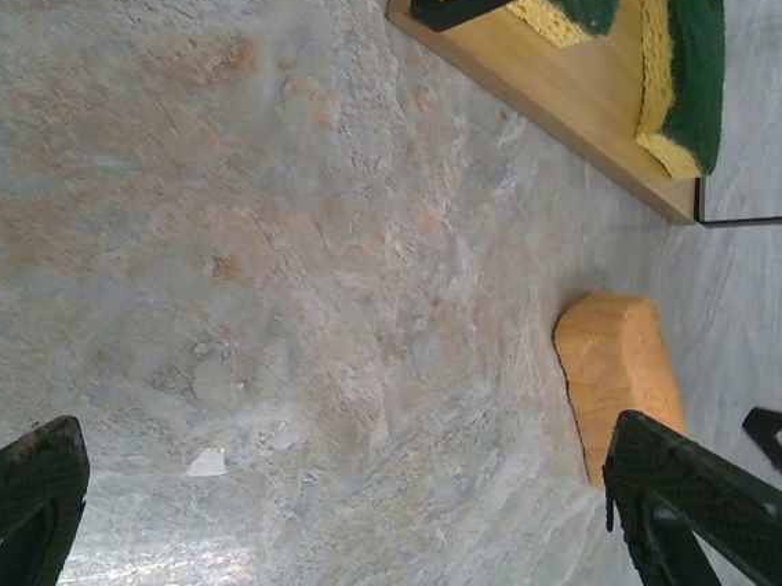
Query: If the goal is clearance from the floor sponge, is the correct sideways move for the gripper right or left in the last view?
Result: left
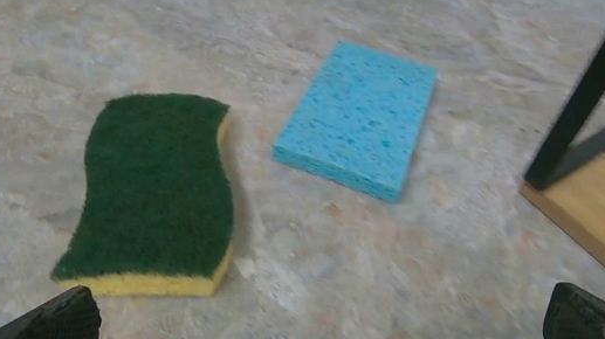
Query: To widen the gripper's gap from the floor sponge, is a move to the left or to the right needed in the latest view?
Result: right
